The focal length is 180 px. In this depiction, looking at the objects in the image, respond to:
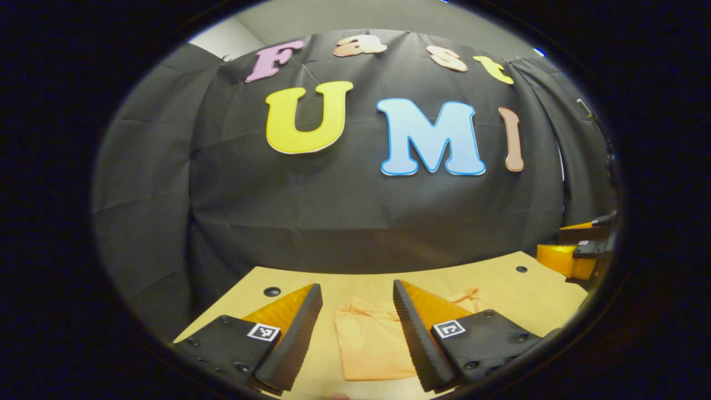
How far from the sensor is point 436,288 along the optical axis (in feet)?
1.444

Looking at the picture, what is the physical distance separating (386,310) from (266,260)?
1.663 feet

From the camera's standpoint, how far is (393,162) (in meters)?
0.537

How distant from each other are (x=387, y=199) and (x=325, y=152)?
0.879ft

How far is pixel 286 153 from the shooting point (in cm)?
56.2

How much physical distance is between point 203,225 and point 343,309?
2.564 ft

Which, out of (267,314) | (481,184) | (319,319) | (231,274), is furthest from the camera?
(231,274)

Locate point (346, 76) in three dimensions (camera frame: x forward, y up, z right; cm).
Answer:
(51.1, 55.5, -3.4)

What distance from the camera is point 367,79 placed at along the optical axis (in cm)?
50.4

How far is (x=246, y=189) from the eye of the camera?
1.939 ft

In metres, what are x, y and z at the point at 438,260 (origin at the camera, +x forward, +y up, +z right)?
(0.559, -0.226, 0.298)

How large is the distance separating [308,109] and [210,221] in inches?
27.68

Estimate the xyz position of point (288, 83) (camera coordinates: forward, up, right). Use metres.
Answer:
(0.534, 0.572, -0.279)

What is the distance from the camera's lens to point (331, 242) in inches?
22.80

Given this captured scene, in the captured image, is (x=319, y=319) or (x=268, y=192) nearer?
(x=319, y=319)

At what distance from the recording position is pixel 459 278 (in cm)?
46.9

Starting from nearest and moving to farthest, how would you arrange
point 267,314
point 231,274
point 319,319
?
point 267,314
point 319,319
point 231,274

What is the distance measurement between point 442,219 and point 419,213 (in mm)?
88

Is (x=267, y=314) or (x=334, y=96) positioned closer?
(x=267, y=314)

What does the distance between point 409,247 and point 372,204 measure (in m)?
0.205

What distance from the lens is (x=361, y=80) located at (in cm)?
50.7

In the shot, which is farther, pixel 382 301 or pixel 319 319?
pixel 382 301

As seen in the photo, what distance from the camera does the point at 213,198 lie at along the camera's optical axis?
24.02 inches
